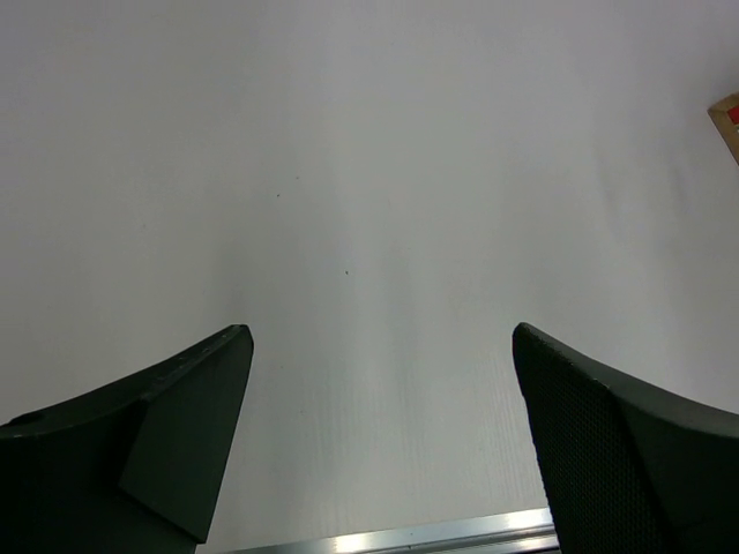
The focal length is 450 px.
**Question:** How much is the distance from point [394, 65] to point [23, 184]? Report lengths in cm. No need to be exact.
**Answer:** Looks like 35 cm.

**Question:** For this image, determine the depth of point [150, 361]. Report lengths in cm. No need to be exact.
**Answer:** It's 36 cm away.

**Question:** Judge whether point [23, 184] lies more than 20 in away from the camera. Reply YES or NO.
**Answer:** NO.

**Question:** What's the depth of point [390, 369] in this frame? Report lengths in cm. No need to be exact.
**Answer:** Close to 38 cm.

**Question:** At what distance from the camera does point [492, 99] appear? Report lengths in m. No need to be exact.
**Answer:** The depth is 0.44 m.

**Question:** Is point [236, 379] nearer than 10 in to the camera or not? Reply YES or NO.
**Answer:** YES.

